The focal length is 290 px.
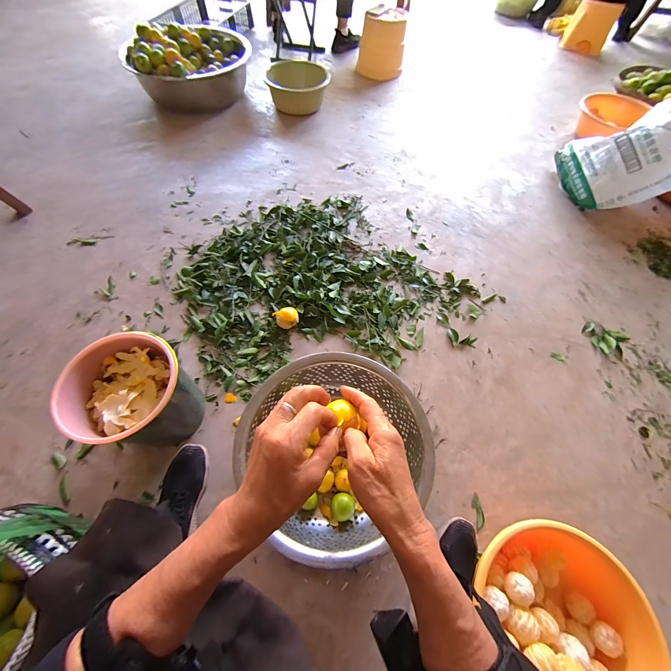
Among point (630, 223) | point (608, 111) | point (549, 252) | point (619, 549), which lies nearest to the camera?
point (619, 549)

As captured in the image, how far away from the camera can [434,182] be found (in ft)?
4.148

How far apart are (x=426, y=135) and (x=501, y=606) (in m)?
1.751

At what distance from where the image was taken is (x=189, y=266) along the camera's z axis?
101.0cm

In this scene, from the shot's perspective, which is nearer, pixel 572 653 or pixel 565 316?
pixel 572 653

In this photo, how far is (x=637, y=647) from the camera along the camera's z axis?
1.716ft

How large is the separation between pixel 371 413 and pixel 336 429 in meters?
0.038

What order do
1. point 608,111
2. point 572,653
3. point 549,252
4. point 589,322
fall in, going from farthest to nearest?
point 608,111
point 549,252
point 589,322
point 572,653

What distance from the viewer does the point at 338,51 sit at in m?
1.864

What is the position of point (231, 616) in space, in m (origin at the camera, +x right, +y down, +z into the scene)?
(-0.140, 0.378, 0.397)

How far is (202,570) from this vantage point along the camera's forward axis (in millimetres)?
229

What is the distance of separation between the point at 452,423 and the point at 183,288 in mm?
912

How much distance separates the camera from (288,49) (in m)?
1.838

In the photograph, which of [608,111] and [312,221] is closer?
[312,221]

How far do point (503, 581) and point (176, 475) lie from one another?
27.15 inches

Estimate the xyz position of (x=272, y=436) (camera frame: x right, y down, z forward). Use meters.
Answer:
(-0.053, 0.084, 0.246)

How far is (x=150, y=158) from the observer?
1.270 metres

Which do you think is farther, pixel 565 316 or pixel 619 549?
pixel 565 316

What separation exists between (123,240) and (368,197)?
0.943 metres

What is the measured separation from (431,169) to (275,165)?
2.272 ft

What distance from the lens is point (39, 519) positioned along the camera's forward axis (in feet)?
1.721

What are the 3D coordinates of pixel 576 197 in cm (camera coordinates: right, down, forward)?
(97.4, -55.7, 119.2)

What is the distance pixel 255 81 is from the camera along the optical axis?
1.664m
